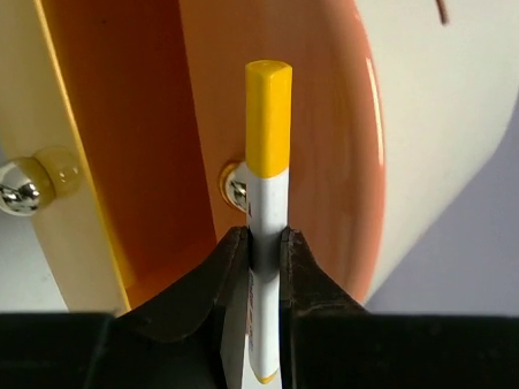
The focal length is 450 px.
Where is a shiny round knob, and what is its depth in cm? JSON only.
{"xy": [21, 187], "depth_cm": 17.1}
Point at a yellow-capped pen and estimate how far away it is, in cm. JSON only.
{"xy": [266, 77], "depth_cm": 10.9}
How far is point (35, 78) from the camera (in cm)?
14.9
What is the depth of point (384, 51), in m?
0.14
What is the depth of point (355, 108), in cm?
13.5
